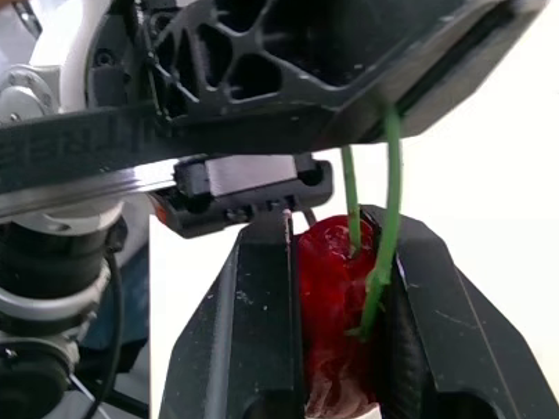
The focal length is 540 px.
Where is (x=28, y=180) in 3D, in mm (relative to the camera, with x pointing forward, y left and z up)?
(107, 50, 6)

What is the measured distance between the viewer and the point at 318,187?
114 mm

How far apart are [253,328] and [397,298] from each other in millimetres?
19

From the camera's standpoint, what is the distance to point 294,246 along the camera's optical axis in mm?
75

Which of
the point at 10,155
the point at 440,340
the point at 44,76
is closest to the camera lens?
the point at 440,340

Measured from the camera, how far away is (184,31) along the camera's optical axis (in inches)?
2.98

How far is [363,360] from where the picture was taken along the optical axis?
0.075m

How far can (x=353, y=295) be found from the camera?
73 millimetres

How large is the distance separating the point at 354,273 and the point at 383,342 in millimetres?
10

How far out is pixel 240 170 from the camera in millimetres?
108

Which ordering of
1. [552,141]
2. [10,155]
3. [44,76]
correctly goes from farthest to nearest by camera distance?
1. [552,141]
2. [44,76]
3. [10,155]

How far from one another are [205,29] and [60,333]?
24.4 centimetres

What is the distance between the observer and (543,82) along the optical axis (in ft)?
1.544

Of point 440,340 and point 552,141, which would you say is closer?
point 440,340

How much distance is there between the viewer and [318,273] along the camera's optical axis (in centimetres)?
7.4

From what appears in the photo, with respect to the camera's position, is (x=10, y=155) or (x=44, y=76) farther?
(x=44, y=76)

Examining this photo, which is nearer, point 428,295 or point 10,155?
point 428,295

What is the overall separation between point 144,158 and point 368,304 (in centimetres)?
5.7

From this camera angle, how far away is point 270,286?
67 mm

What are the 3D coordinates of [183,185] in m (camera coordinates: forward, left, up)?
(0.106, 0.019, 0.005)

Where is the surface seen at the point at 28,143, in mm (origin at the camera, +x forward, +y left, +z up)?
(107, 50, 13)

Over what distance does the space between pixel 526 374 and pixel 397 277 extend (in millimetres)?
18
